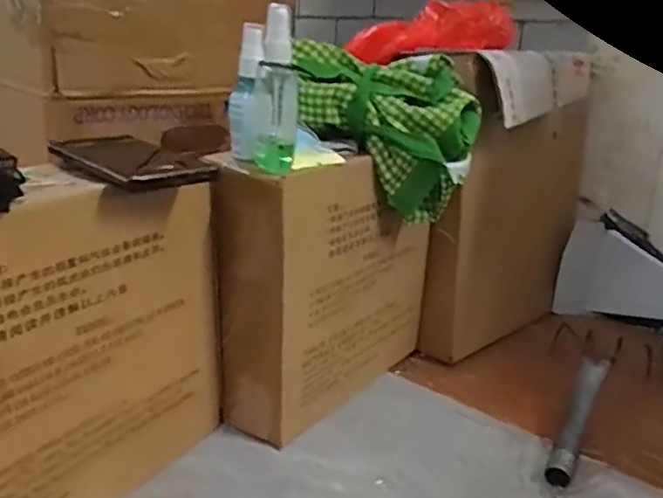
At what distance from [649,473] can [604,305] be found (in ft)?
1.222

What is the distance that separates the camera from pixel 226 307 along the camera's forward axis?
0.617 m

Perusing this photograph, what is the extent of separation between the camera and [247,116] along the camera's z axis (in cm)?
56.7

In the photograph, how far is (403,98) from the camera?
2.140ft

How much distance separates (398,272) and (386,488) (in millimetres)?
254

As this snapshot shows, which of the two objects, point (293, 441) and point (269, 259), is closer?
point (269, 259)

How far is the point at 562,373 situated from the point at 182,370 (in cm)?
51.1

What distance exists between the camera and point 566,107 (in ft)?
2.884

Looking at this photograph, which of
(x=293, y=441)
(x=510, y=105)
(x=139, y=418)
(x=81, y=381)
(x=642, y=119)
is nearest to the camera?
(x=81, y=381)

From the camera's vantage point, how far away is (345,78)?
66.0cm

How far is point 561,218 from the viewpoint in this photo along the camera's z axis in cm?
94.6

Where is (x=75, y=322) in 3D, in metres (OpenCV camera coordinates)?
(-0.194, 0.056, 0.480)

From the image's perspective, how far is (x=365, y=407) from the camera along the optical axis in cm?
70.2

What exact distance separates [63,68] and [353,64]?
31.2cm

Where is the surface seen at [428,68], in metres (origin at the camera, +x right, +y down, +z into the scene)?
(0.102, -0.189, 0.663)

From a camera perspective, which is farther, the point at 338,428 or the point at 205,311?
the point at 338,428

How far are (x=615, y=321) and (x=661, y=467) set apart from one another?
0.383 m

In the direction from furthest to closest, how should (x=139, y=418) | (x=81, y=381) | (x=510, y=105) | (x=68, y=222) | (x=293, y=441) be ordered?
1. (x=510, y=105)
2. (x=293, y=441)
3. (x=139, y=418)
4. (x=81, y=381)
5. (x=68, y=222)

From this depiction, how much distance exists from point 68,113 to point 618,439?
0.691 metres

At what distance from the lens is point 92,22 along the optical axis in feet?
2.229

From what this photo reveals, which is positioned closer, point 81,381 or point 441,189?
point 81,381

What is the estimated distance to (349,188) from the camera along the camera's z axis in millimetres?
624

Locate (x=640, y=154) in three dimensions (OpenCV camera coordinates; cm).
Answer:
(47.0, -14.4, 96.1)
